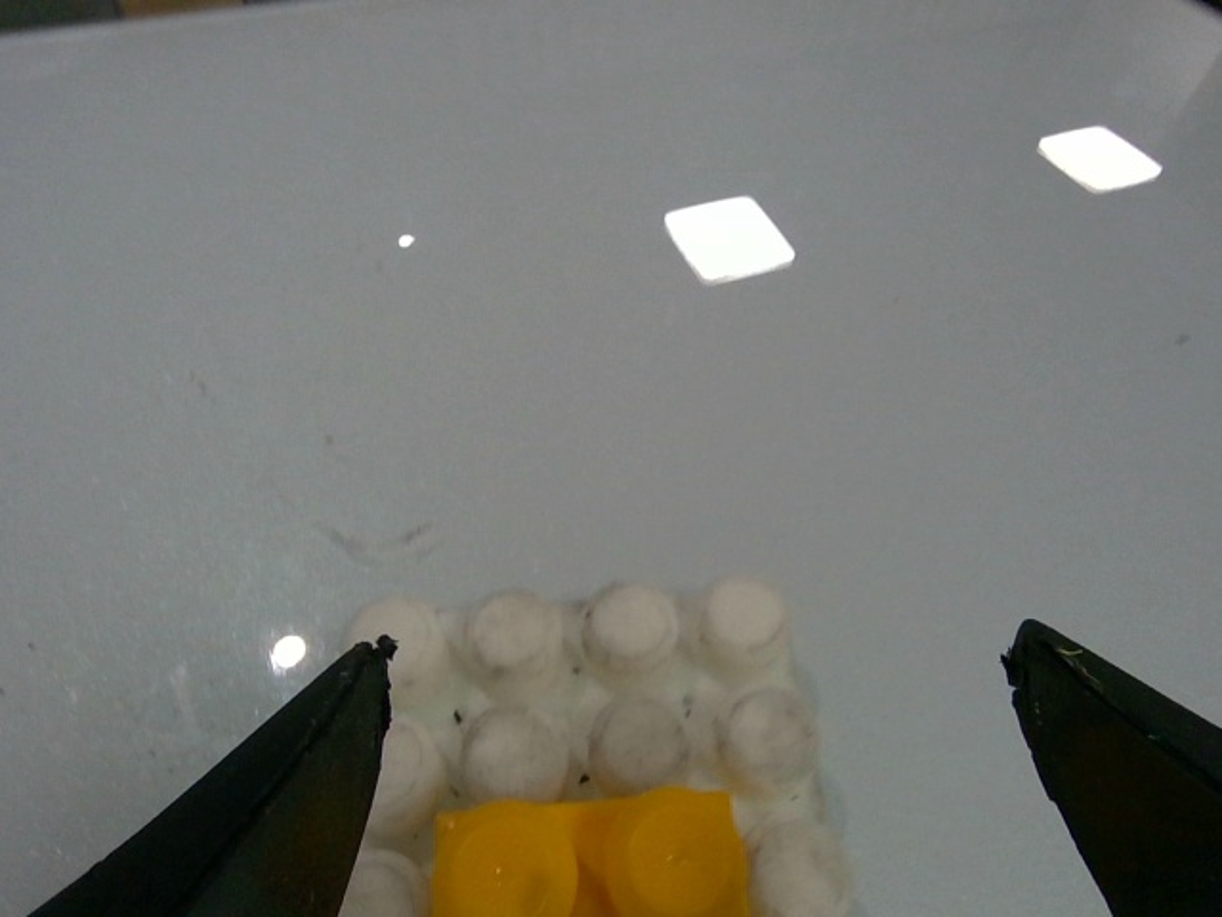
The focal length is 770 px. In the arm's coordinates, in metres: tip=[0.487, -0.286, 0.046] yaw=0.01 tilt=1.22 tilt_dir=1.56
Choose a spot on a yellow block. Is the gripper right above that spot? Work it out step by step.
Yellow block: at (655, 854)
Spot straight below the gripper: (626, 784)
Gap right in the image ≈ 0.005 m
Gap up in the image ≈ -0.015 m
Image right, in the arm's axes = (cos(yaw), sin(yaw)) = (cos(0.01), sin(0.01)) = (1.000, 0.010)
Image up, in the arm's axes = (-sin(yaw), cos(yaw)) = (-0.010, 1.000)
Move = gap right × image right + gap up × image up = 0.005 × (1.000, 0.010) + (-0.015) × (-0.010, 1.000) = (0.005, -0.015) m
New position = tip + move = (0.487, -0.286) + (0.005, -0.015) = (0.492, -0.301) m
Distance to move = √(0.005² + (-0.015)²) = 0.016 m
Lined up (within 0.02 m)? 0.016 < 0.02, so yes
